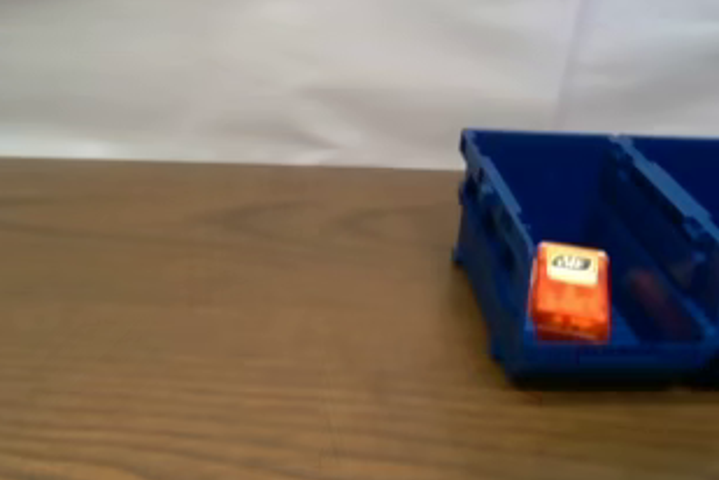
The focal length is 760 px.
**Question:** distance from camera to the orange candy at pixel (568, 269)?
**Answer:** 39.7 cm

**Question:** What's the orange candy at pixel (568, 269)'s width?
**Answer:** 4.1 cm

